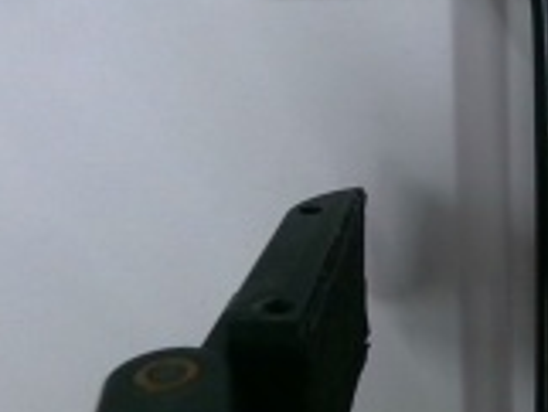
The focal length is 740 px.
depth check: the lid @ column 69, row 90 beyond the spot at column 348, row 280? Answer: Yes.
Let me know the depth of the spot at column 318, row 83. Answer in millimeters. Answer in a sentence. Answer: Looking through the camera, the spot at column 318, row 83 is about 115 millimeters away.
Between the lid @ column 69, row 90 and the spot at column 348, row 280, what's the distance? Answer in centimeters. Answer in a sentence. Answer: The straight-line distance between the lid @ column 69, row 90 and the spot at column 348, row 280 is 6.7 centimeters.
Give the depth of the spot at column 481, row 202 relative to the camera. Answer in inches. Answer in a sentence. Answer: In camera coordinates, the spot at column 481, row 202 has a depth of 4.4 inches.
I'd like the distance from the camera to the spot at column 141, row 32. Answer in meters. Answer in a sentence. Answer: The spot at column 141, row 32 is at a depth of 0.123 meters.
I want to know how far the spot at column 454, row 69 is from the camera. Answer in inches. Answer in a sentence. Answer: From the lens, the spot at column 454, row 69 is about 4.2 inches away.
